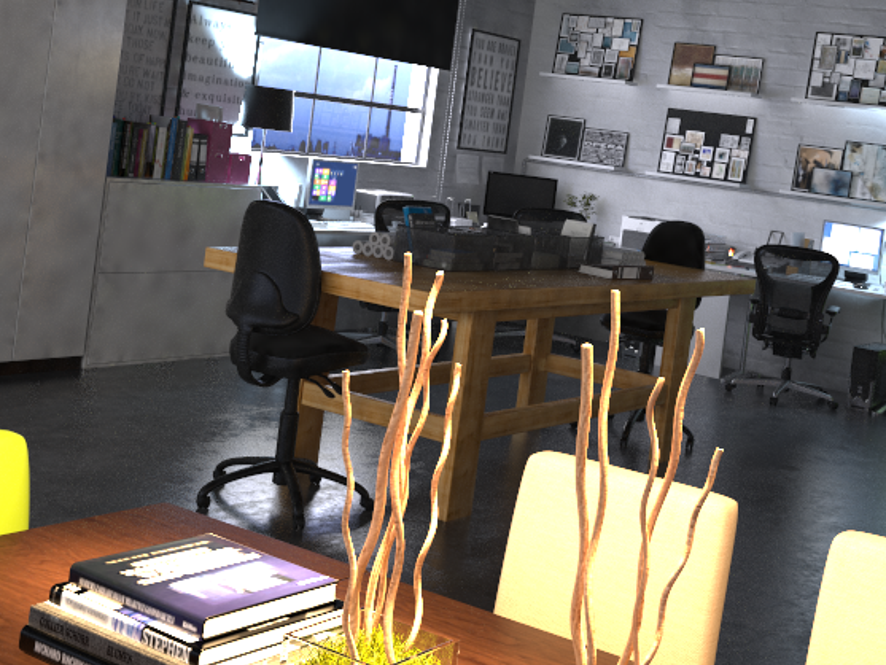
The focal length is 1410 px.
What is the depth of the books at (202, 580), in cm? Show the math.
Edges: (70, 570), (334, 599)
True size ≈ 35.0 cm
Apparent size = √((334 - 70)² + (599 - 570)²) = 266 px
Depth = focal length · true size / apparent size = 1410 · 35.0 / 266 = 185.5 cm
